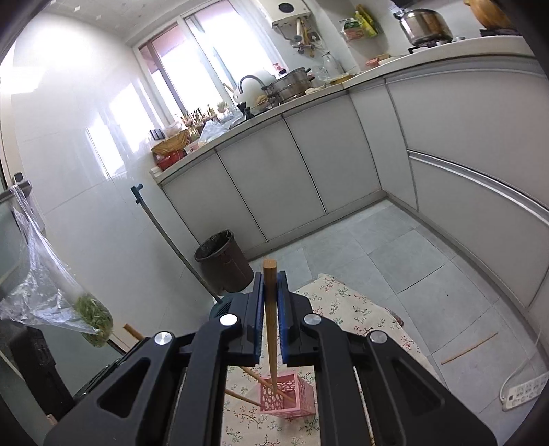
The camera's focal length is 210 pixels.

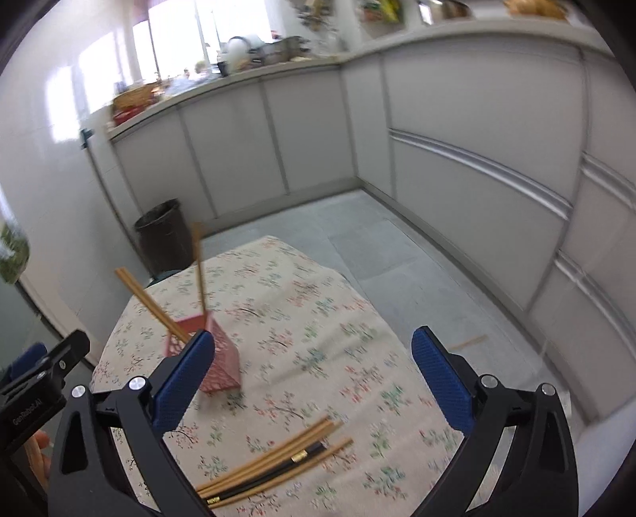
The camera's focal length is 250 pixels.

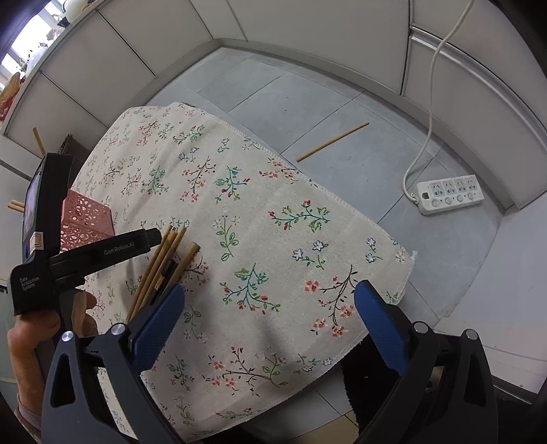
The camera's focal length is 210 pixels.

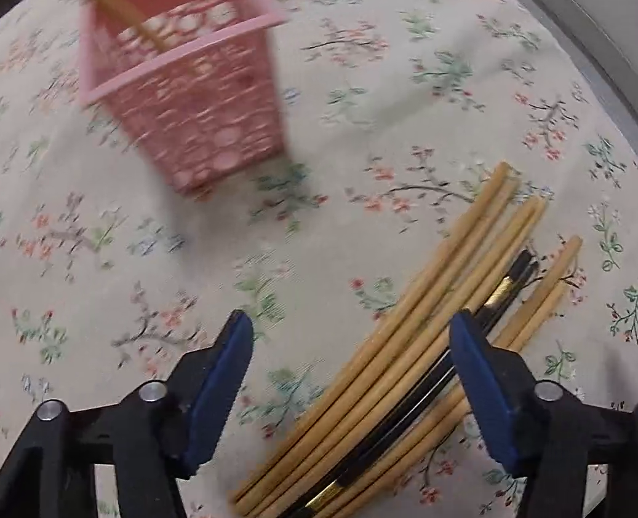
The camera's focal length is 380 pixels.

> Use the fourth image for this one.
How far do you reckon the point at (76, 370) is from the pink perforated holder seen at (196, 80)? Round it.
17 centimeters
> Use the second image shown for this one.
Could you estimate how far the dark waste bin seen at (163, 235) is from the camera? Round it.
93 centimeters
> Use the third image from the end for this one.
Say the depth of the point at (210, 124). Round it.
94 centimeters
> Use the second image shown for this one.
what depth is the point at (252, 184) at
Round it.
119 centimeters
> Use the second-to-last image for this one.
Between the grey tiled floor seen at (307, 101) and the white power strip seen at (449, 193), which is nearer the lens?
the white power strip
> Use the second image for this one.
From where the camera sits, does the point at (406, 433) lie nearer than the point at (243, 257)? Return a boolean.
true
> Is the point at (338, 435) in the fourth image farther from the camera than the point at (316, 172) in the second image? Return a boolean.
false
